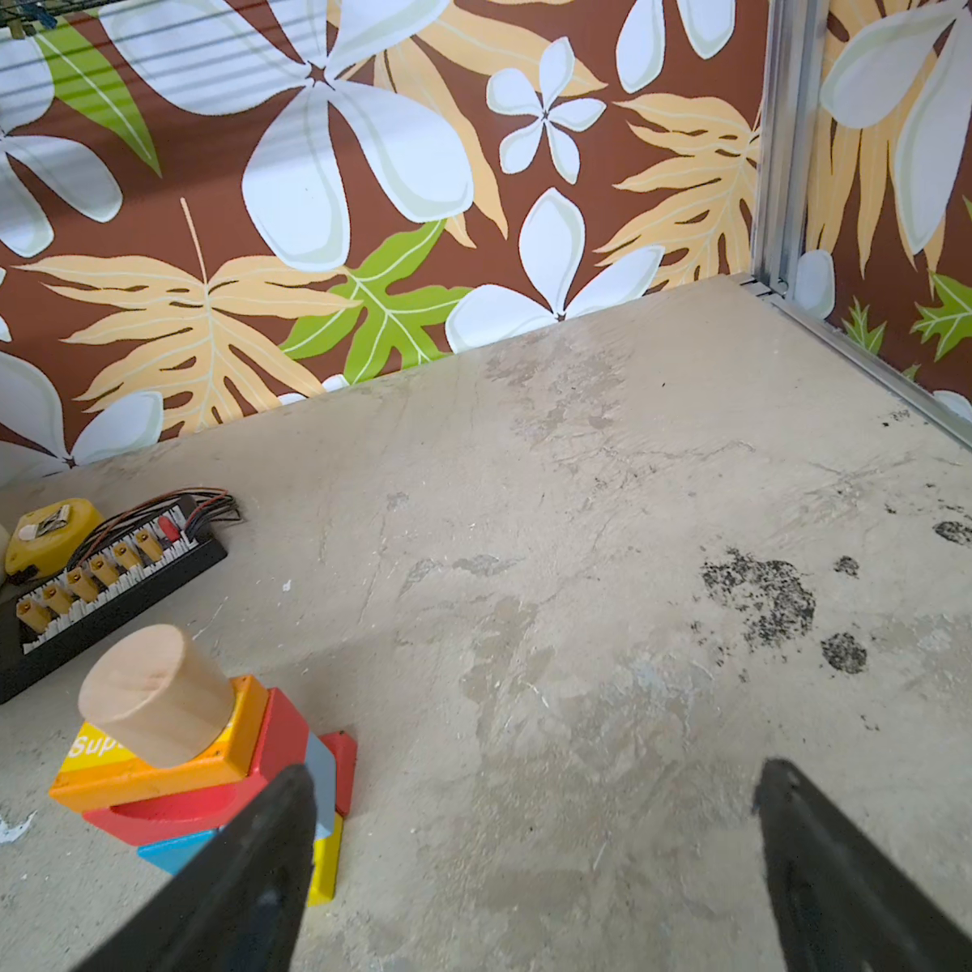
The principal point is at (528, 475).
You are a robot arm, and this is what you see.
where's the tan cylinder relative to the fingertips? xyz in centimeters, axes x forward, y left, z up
(5.6, 10.4, -0.5)
